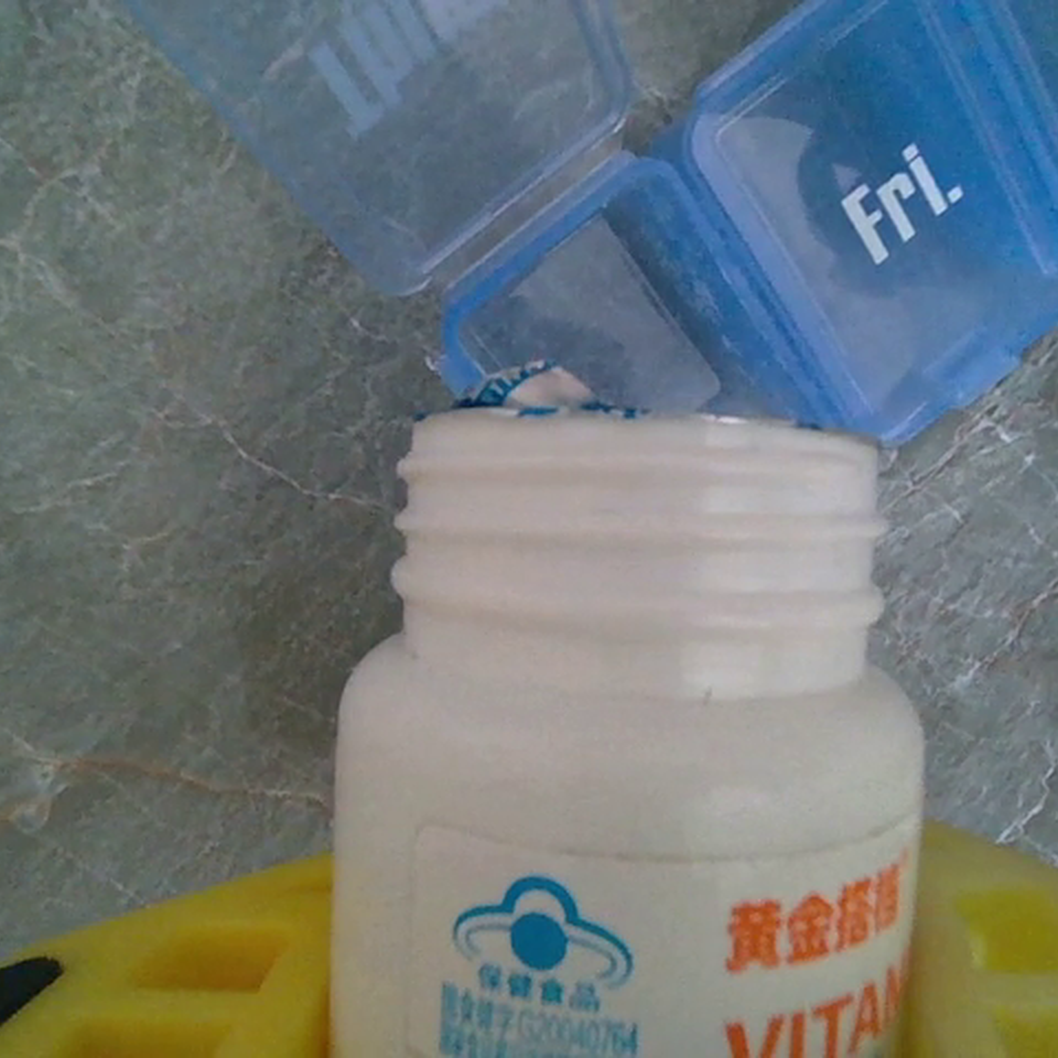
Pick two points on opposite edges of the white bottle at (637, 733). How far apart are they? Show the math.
Physical size ≈ 4.1 cm
Opposite edges: (340, 733), (920, 733)
Apparent size = 920 - 340 = 580 px
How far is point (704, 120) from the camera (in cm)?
7.7
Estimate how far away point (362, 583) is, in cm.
10.6
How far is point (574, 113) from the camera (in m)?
0.094
